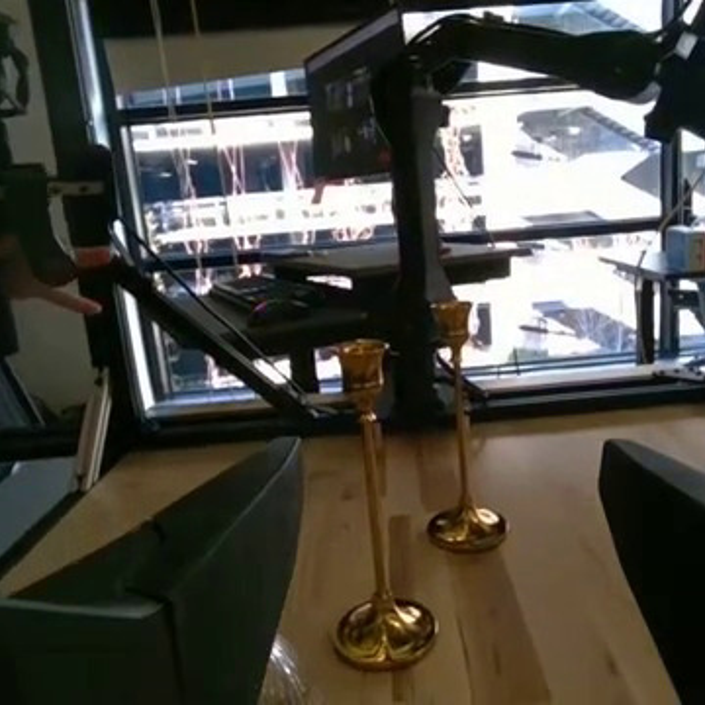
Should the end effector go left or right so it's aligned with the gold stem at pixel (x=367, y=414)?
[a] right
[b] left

[b] left

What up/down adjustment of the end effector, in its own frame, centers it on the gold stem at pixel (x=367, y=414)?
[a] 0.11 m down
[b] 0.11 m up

[a] 0.11 m down

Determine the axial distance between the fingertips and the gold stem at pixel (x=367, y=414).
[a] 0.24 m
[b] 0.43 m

[a] 0.24 m

